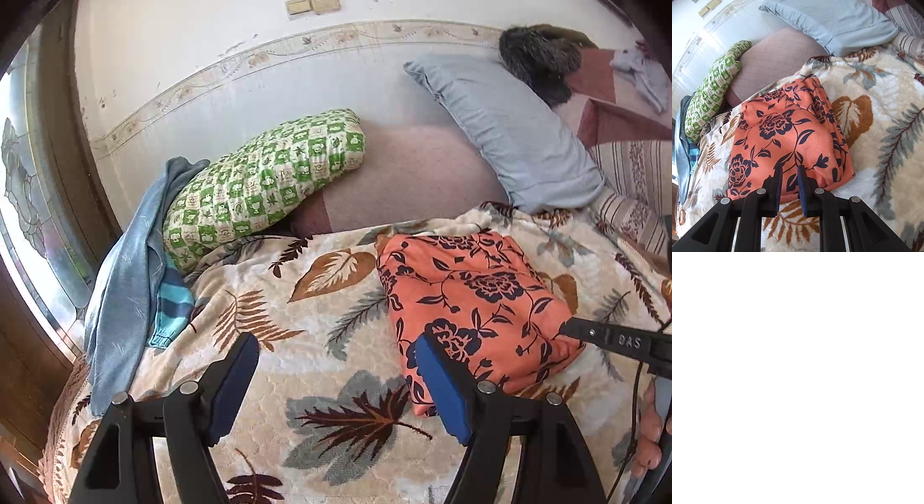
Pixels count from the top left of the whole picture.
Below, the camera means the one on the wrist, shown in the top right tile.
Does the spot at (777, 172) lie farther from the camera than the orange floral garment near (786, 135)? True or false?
False
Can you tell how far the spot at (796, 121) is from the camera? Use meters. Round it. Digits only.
0.19
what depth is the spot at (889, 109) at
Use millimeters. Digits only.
180
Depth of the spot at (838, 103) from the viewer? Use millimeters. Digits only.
254
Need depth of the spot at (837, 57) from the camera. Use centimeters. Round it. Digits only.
33
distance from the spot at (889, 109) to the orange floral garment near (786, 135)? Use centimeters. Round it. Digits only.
20
